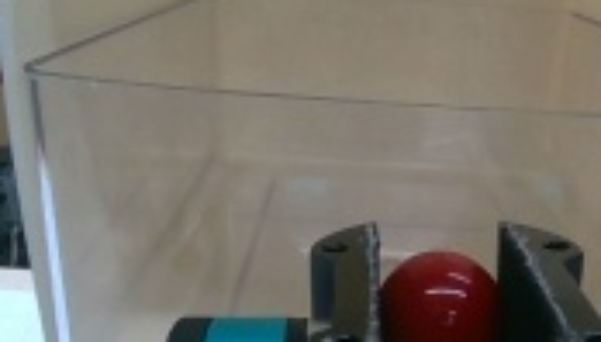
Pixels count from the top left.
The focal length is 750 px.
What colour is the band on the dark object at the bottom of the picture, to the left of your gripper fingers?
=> The band is teal.
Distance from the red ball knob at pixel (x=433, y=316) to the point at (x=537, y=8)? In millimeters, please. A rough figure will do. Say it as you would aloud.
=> one hundred ninety millimetres
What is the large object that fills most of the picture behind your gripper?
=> It is a clear, see-through container with straight edges, like a plastic box or bin.
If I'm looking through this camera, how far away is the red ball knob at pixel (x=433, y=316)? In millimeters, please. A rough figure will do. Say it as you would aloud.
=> ninety-one millimetres
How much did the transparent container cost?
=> I can't tell what the container cost from this photo.
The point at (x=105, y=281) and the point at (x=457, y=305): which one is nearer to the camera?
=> the point at (x=457, y=305)
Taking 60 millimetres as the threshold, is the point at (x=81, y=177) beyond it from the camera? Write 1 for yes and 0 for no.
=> 1
